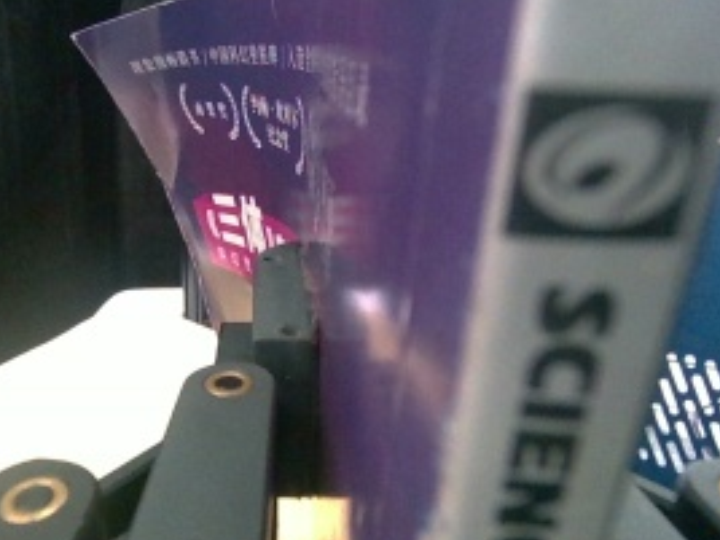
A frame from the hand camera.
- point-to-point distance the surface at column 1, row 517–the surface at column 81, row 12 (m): 1.46
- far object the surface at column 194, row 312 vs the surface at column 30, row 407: surface at column 194, row 312
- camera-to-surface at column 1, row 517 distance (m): 0.05
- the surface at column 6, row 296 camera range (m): 1.24
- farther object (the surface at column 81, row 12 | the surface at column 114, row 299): surface at column 114, row 299
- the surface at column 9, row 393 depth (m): 0.52
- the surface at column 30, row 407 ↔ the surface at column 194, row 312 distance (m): 1.18
